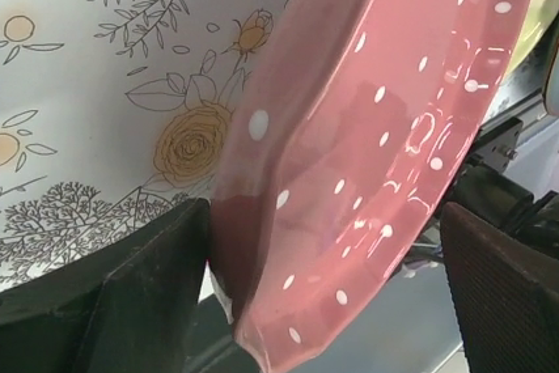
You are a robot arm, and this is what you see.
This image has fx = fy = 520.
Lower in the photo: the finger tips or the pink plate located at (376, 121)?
The finger tips.
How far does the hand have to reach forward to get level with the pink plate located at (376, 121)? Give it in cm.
4.6 cm.
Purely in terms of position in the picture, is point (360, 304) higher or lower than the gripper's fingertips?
Lower.
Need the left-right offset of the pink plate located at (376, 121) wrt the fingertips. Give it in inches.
0.8 in right.
